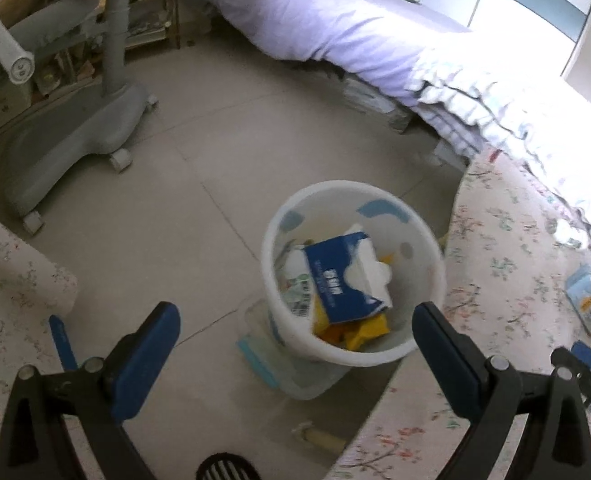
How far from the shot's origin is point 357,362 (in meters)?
0.202

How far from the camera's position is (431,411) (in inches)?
6.81

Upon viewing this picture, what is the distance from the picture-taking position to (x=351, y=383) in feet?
1.507

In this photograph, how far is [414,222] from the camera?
0.281 metres

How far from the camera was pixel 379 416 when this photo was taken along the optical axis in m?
0.185

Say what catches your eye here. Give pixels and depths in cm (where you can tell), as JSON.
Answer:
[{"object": "clear lidded tub", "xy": [288, 372]}, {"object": "white round bin", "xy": [425, 259], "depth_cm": 27.5}, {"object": "grey wheeled stand", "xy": [80, 132], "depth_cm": 54.8}, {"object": "blue box", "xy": [343, 279], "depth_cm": 27.4}]

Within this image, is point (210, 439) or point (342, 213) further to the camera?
point (210, 439)

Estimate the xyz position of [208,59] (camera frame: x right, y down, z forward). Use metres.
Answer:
(-0.398, -0.819, 1.034)

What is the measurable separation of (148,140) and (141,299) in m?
0.485

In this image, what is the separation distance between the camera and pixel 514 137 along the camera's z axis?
0.377m

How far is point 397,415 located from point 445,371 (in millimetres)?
146

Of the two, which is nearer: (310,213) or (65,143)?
(310,213)

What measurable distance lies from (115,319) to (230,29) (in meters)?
1.569

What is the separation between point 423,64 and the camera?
1.502 ft

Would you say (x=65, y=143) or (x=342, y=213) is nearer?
(x=342, y=213)

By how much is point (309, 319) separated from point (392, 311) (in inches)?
3.97

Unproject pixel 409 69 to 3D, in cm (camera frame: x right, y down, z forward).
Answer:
(27.0, -39.7, 52.7)

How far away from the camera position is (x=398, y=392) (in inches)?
7.77
